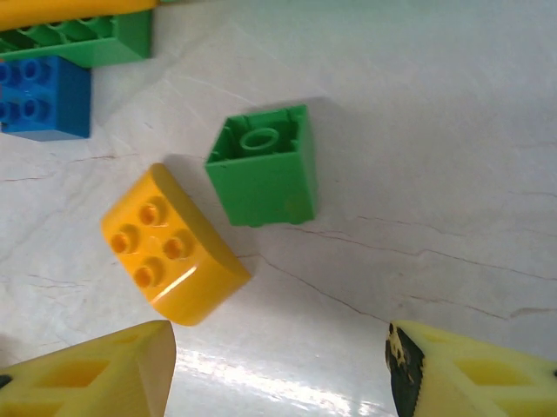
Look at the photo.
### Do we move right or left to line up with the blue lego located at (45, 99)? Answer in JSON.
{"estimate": "left"}

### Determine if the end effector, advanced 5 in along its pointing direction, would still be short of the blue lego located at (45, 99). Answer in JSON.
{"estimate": false}

